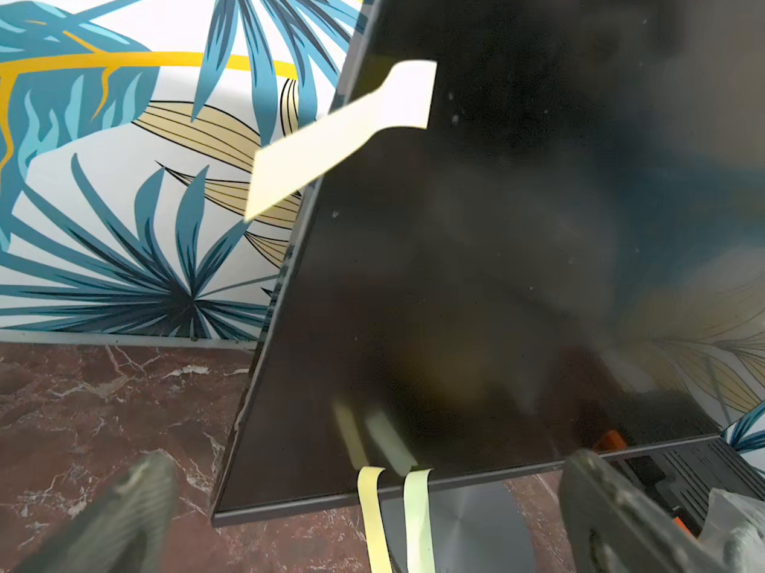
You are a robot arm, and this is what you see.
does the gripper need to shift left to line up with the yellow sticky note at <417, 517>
nope
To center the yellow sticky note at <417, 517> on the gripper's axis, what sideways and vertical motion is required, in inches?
right: 1.5 inches; down: 8.5 inches
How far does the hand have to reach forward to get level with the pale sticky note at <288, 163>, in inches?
about 0.9 inches
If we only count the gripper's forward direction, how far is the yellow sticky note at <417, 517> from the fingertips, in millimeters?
about 115 millimeters
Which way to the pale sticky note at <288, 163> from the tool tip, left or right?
left
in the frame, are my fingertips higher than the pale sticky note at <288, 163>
nope
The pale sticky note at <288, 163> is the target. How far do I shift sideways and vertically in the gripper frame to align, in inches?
left: 0.7 inches; up: 2.4 inches
